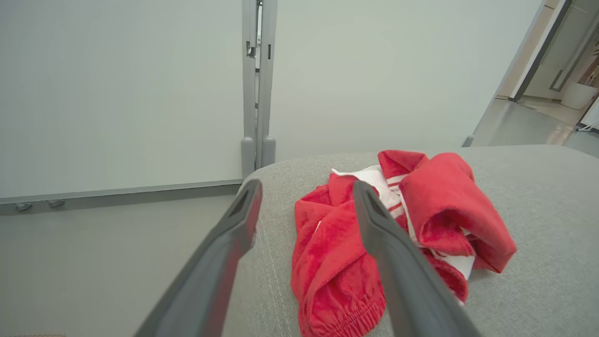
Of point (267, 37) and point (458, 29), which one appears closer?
point (267, 37)

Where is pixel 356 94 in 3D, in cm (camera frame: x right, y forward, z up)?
(18.6, 73.9, 23.5)

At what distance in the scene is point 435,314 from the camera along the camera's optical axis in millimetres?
54

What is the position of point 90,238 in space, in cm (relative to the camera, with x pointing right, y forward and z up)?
(-56.5, 60.4, -19.2)

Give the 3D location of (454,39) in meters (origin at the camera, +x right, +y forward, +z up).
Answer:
(0.507, 0.727, 0.419)

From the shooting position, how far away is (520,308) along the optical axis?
0.676 feet

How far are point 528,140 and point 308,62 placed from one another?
241.0 centimetres

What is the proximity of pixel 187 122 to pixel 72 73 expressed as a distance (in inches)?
10.34

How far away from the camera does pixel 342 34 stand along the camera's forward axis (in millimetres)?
626

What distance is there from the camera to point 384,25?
2.106ft

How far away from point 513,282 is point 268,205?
11.49 inches

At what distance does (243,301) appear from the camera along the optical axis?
260 millimetres

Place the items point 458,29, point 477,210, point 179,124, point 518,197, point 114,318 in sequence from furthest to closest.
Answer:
1. point 458,29
2. point 179,124
3. point 114,318
4. point 518,197
5. point 477,210

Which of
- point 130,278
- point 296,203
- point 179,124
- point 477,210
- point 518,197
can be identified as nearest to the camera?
point 477,210

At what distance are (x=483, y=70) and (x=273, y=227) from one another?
39.47 inches

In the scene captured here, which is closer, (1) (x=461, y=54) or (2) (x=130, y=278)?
(2) (x=130, y=278)

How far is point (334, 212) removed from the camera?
215mm

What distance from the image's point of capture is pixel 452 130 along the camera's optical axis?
0.958m

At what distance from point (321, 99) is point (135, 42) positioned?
0.491 m

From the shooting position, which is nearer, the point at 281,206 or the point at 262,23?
the point at 281,206

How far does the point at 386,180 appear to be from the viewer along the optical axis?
0.944 ft

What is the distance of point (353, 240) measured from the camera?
0.621ft

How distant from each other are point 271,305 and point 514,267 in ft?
0.881
